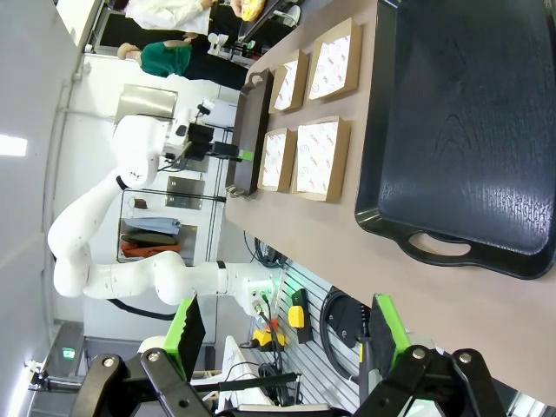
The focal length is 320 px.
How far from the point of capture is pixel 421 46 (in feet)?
1.172

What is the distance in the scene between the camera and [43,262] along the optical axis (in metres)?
2.980

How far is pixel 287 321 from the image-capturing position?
36.22 inches

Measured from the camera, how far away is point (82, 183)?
3.396 metres

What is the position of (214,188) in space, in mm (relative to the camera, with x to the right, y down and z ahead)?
(-912, -360, 4150)

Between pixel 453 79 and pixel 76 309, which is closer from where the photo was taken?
pixel 453 79

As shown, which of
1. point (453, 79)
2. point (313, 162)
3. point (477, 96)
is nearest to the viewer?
point (477, 96)

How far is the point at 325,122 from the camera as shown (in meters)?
0.548

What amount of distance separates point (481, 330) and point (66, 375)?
13.459 feet

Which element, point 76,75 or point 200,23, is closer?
point 200,23

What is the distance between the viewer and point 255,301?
1.013 meters

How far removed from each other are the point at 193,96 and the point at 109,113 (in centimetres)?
111.4

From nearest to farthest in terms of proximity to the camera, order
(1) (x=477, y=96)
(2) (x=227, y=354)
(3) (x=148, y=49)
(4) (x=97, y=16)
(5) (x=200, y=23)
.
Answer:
1. (1) (x=477, y=96)
2. (2) (x=227, y=354)
3. (5) (x=200, y=23)
4. (3) (x=148, y=49)
5. (4) (x=97, y=16)

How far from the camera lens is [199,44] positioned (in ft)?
8.041

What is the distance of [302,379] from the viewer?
2.668ft

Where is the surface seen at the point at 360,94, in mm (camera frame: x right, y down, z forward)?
(130, -201, 484)

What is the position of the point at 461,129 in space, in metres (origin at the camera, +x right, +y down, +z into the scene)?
(0.200, -0.097, 0.304)

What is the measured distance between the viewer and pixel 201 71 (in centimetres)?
251.8

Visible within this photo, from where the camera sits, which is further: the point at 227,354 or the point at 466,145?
the point at 227,354

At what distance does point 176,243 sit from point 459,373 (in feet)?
13.647

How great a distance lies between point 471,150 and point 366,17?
1.132 feet

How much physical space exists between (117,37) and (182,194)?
7.664 ft

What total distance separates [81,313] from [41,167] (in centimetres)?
196.7
